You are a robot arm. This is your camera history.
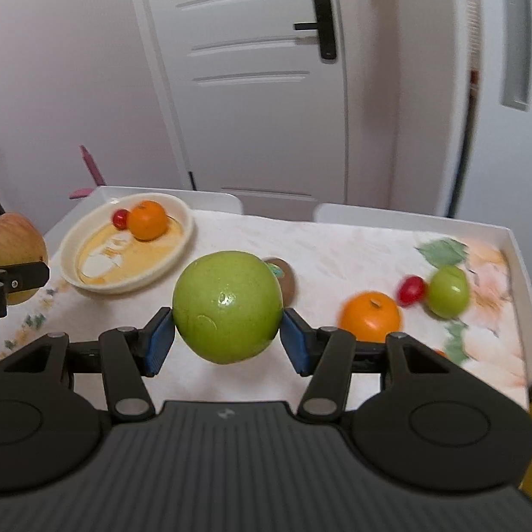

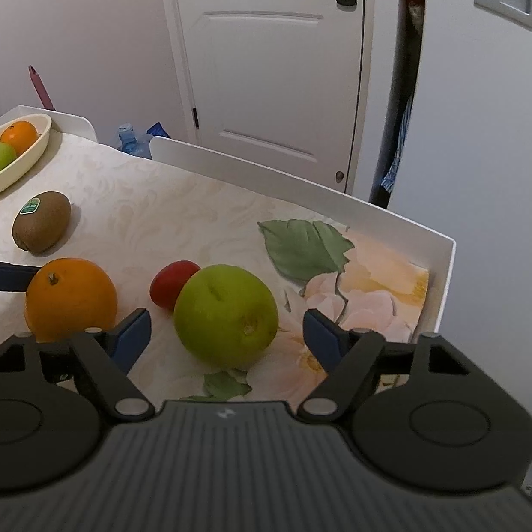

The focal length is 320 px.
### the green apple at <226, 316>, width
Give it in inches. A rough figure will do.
2 in

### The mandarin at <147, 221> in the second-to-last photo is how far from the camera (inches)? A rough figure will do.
17 in

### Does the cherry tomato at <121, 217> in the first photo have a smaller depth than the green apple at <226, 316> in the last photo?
Nope

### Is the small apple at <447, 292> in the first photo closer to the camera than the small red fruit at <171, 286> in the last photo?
Nope

